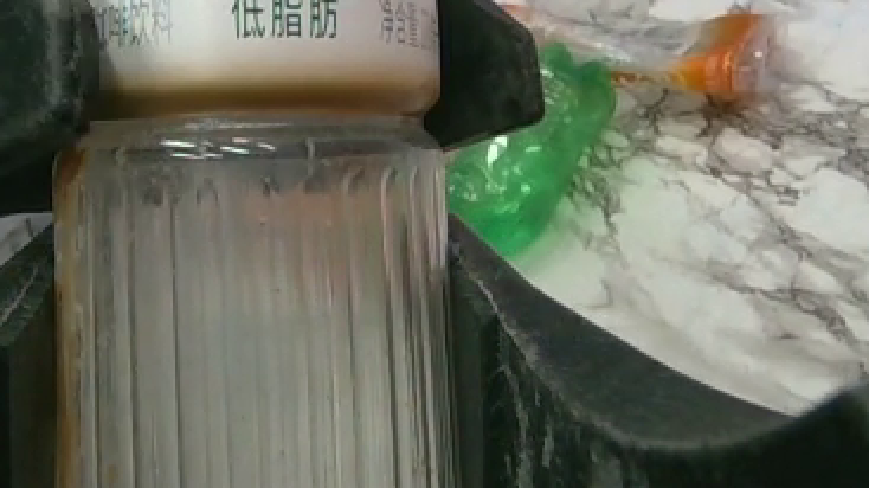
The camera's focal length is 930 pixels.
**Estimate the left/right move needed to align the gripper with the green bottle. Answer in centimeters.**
11.2 to the right

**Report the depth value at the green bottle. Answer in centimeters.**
50.3

